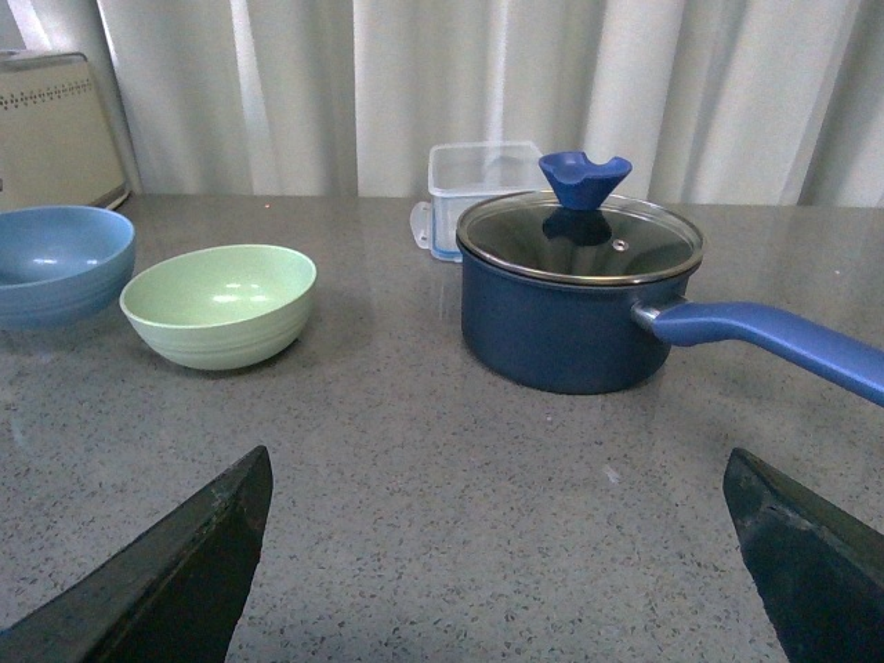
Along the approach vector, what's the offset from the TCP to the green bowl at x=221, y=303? Only counting the approach direction, the green bowl at x=221, y=303 is forward of the fingertip plane by 328 mm.
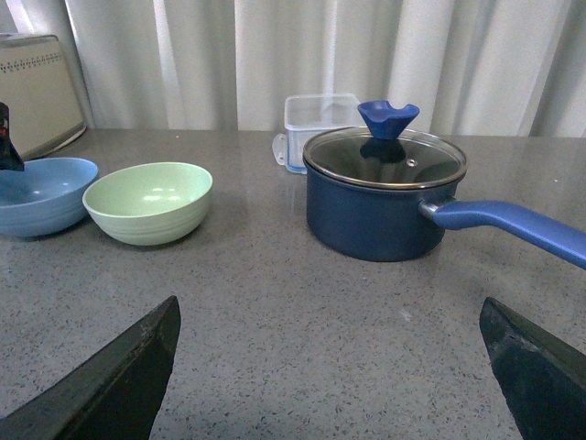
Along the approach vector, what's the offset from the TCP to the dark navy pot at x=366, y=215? Only counting the approach direction, the dark navy pot at x=366, y=215 is forward of the fingertip plane by 226 mm.
